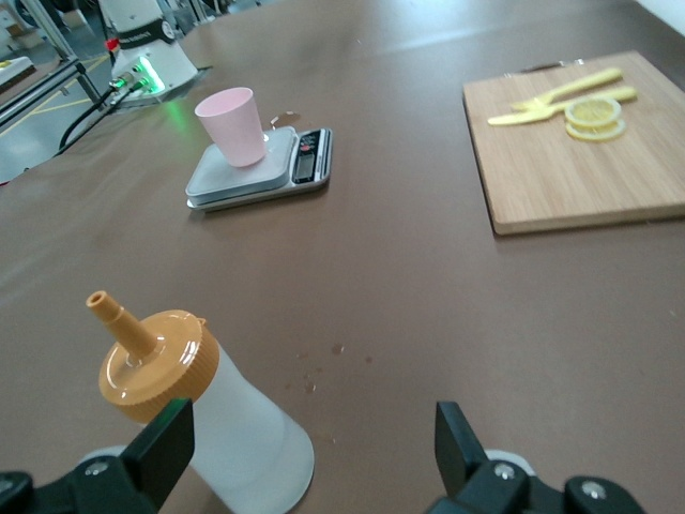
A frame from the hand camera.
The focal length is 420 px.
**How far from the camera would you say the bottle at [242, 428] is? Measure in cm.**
22.7

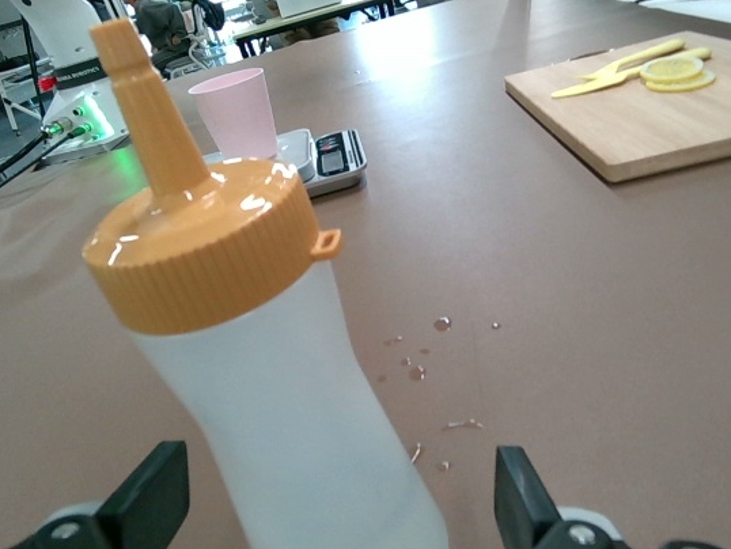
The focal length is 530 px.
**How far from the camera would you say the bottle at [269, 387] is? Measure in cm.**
12.3

